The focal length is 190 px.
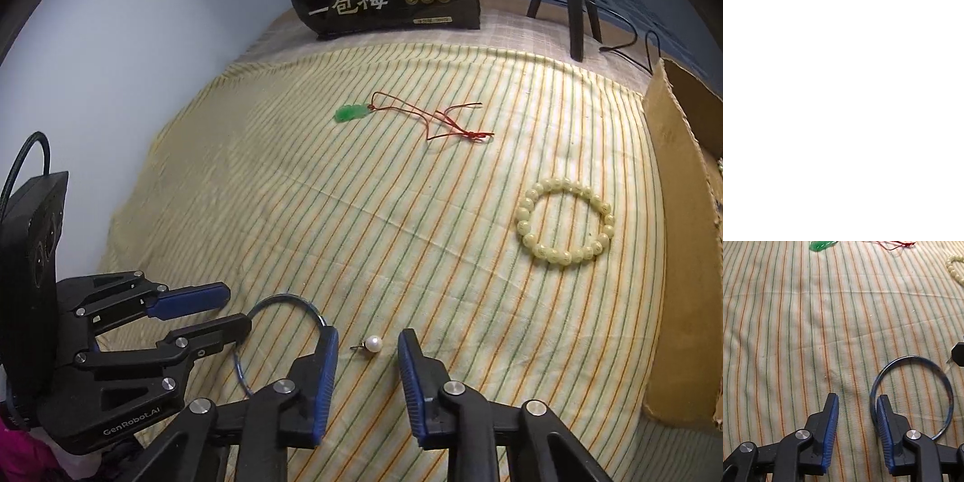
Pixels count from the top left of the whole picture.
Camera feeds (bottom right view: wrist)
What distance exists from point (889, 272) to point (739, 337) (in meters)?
0.157

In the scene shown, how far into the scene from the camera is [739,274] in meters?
0.161

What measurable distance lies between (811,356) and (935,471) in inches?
4.40

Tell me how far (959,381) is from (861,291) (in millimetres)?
119

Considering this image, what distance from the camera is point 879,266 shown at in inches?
6.76

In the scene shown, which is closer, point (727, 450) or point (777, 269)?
point (727, 450)

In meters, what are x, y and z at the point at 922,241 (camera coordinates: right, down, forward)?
(0.105, -0.162, 0.194)

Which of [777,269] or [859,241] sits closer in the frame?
[777,269]

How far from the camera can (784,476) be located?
0.180 feet

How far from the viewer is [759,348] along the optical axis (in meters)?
0.137

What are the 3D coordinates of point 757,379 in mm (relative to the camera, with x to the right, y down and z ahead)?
(-65, 14, 129)

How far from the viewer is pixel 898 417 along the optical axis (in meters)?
0.095

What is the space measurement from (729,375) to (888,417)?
4.78 inches

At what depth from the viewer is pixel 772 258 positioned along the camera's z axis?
0.170 meters

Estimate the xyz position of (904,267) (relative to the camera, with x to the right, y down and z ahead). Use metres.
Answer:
(0.065, -0.101, 0.173)

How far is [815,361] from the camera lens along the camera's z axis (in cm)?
13.7

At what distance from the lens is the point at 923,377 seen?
0.449 ft

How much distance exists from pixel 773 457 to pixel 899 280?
0.588ft

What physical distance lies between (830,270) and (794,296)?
0.046 m

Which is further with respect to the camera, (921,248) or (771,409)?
(921,248)

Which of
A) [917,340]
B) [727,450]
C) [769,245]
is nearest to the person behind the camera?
[727,450]

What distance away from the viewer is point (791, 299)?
0.502ft

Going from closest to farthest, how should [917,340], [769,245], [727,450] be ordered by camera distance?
[727,450]
[917,340]
[769,245]
